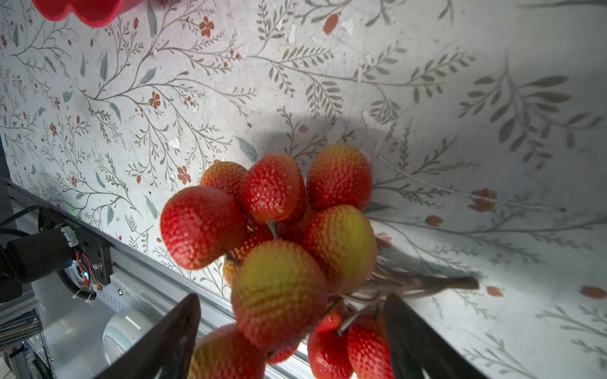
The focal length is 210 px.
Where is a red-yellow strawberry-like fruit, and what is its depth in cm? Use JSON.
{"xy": [203, 223], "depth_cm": 9.1}
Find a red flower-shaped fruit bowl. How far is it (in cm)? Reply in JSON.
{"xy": [93, 13], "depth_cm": 15.1}
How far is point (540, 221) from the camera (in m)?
0.105
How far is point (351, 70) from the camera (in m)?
0.129
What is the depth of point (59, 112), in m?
0.300
